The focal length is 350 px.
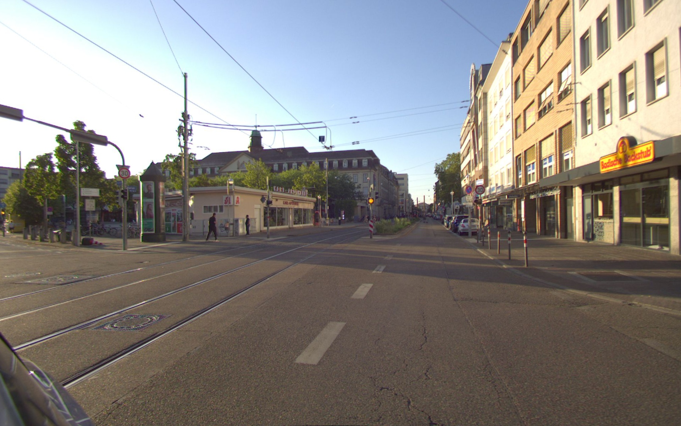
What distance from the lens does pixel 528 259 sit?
12573 millimetres

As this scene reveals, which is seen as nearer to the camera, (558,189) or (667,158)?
(667,158)

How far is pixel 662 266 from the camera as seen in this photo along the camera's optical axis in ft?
31.0

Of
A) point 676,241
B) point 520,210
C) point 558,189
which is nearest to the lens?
point 676,241

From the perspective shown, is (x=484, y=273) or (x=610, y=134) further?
(x=610, y=134)

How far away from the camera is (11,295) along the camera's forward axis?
24.1ft

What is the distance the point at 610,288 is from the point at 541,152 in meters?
19.4

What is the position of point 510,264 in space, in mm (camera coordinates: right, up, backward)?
(5550, -1617, -11184)

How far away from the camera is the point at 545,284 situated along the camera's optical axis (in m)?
8.08

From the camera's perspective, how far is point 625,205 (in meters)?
13.9

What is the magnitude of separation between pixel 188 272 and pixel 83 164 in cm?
2004

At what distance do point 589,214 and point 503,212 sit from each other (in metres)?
22.9

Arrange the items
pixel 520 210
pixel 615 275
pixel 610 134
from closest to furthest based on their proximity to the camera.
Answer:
pixel 615 275
pixel 610 134
pixel 520 210

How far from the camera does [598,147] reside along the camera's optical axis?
1557cm

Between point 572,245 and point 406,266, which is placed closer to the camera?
point 406,266

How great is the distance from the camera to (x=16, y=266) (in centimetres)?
1293

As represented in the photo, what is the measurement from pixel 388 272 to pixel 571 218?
52.8 ft

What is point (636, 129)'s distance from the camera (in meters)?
12.8

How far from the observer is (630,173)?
40.5 feet

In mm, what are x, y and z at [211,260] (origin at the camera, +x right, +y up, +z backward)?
(-4729, -1792, -13505)

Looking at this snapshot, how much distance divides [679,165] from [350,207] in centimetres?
6942

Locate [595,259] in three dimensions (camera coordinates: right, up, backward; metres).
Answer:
(8.29, -1.47, -11.25)

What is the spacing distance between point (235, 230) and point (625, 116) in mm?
25634
